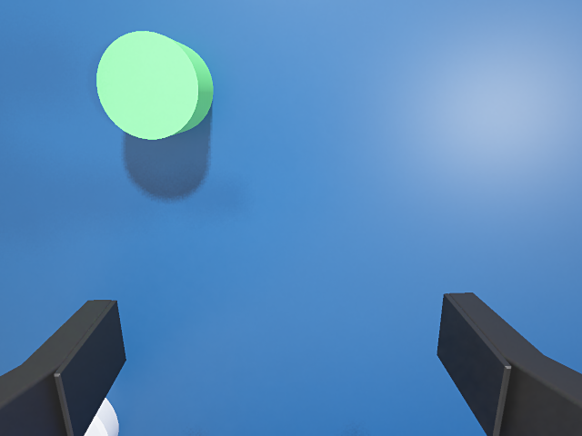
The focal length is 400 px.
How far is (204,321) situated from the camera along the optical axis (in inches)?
11.42

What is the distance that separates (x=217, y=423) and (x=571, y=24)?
358mm

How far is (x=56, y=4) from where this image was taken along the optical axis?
23.0 centimetres

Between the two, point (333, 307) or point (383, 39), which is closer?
point (383, 39)

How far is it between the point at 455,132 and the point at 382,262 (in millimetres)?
94

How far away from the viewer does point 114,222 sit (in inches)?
10.57

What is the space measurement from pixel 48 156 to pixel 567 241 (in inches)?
13.54

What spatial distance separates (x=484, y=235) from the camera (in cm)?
26.9

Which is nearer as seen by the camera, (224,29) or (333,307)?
(224,29)

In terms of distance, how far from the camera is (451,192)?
26.1cm

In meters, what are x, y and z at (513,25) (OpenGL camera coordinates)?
(0.125, 0.109, -0.233)

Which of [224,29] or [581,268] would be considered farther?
[581,268]

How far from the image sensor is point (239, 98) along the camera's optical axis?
24.5cm

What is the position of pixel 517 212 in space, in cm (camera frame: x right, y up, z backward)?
(14.5, 0.4, -26.4)

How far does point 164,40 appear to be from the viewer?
0.651ft

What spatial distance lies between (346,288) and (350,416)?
110mm

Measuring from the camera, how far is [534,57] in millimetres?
238
